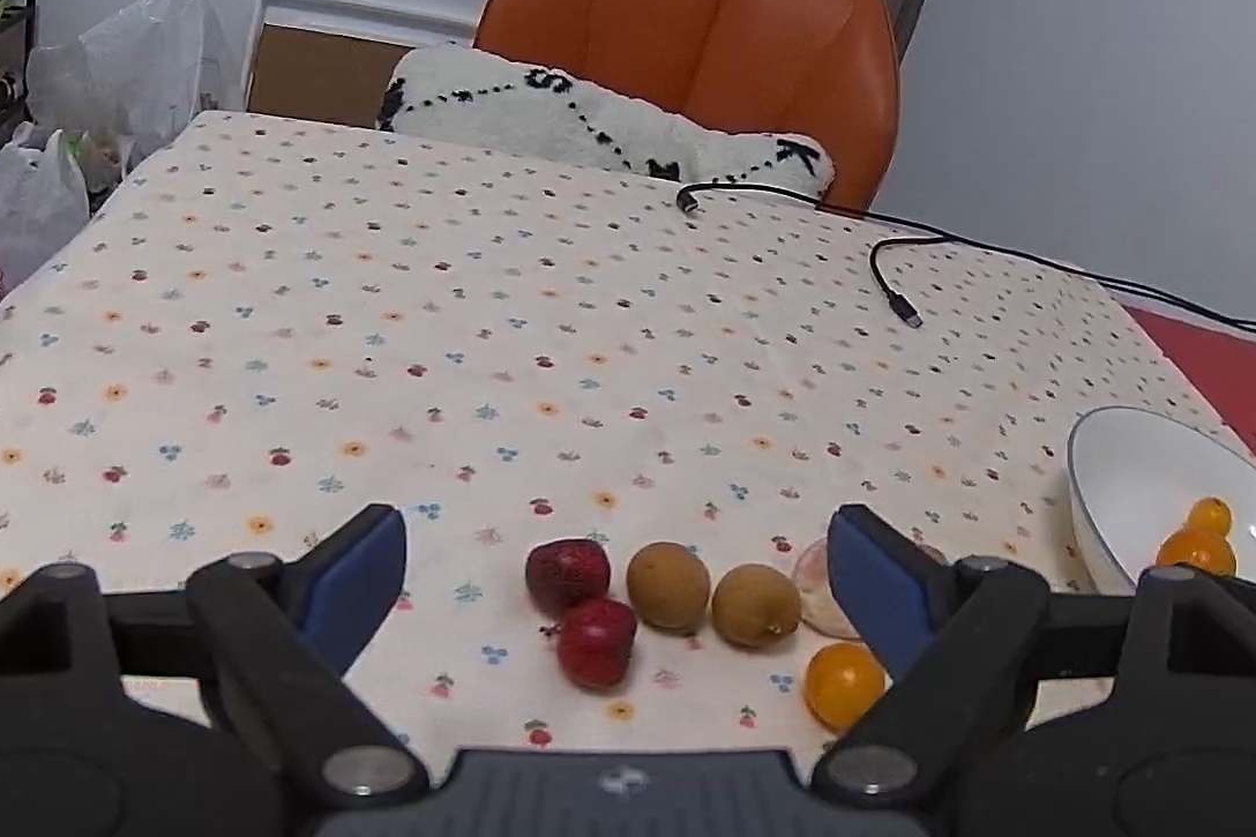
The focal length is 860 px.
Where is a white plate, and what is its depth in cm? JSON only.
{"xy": [1138, 469], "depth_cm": 37.3}
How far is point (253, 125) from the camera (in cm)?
46.6
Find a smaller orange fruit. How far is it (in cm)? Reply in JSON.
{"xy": [844, 677], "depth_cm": 22.7}
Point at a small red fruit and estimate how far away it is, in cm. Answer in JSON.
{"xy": [568, 573], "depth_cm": 23.2}
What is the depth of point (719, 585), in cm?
24.9
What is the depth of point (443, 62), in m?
0.85
